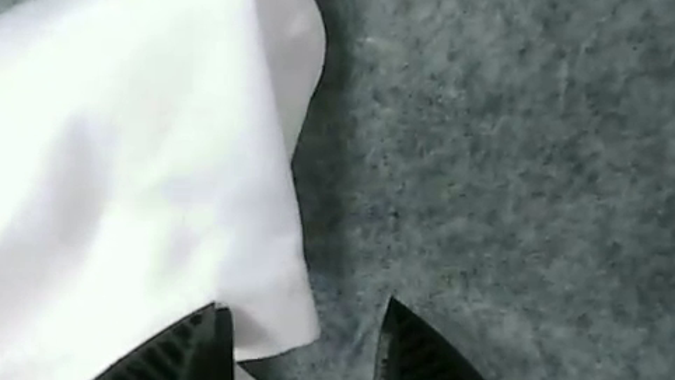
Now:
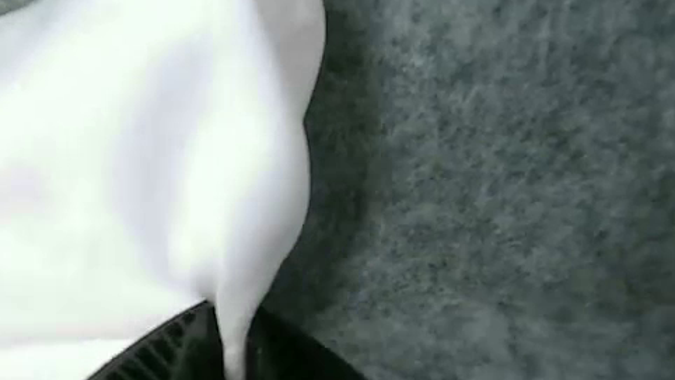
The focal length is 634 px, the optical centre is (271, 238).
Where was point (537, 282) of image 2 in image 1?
[558, 290]
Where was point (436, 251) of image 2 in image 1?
[467, 261]
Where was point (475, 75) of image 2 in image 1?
[502, 106]
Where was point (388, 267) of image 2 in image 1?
[424, 274]
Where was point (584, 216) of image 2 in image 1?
[599, 232]
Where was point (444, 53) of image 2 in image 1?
[475, 87]
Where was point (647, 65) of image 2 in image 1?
[654, 101]
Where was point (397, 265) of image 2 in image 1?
[432, 272]
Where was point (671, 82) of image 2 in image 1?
out of view
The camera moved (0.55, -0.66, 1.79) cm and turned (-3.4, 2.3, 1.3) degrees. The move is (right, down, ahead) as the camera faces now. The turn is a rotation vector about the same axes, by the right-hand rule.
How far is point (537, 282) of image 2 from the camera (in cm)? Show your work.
In image 1: (558, 290)
Lens distortion: small
With the camera's turn undone = (558, 290) rotated by (3.4, -2.3, -1.3) degrees = (528, 246)
Disparity in y = 246 - 282 = -36 px
Pixels from centre = 246 - 238 = 8 px
Depth = (focal length * move down - pixels from centre * move ahead) / disparity = (634 * (-0.66) - 8 * 1.79) / (-36) = (-418.44 - 14.32) / (-36) = -432.76 / (-36) = 12.0 cm
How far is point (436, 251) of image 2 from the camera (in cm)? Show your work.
In image 1: (467, 261)
Lens distortion: small
With the camera's turn undone = (467, 261) rotated by (3.4, -2.3, -1.3) degrees = (439, 219)
Disparity in y = 219 - 251 = -32 px
Pixels from centre = 219 - 238 = -19 px
Depth = (focal length * move down - pixels from centre * move ahead) / disparity = (634 * (-0.66) - (-19) * 1.79) / (-32) = (-418.44 - (-34.01)) / (-32) = -384.43 / (-32) = 12.0 cm
